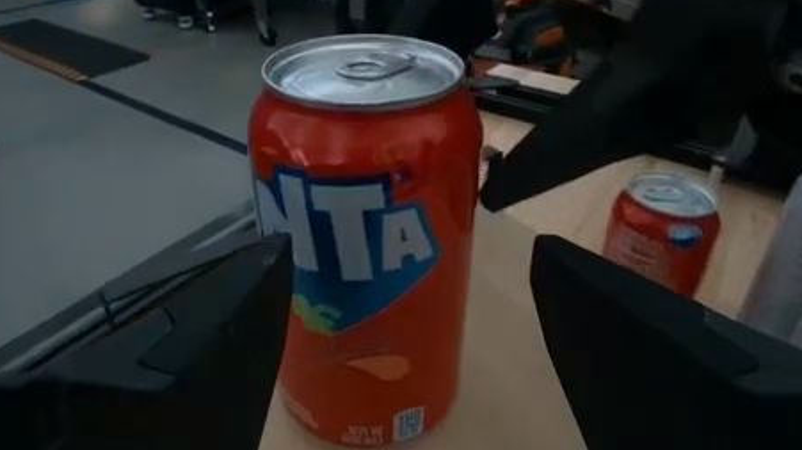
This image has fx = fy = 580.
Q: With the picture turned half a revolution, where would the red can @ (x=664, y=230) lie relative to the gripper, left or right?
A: left
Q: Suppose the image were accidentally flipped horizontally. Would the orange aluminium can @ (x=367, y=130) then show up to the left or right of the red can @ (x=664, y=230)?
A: right
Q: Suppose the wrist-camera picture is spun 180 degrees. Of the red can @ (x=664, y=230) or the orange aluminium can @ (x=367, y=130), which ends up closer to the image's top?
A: the red can
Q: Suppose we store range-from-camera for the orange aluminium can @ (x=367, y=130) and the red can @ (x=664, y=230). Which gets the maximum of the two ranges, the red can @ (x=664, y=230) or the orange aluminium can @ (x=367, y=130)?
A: the red can
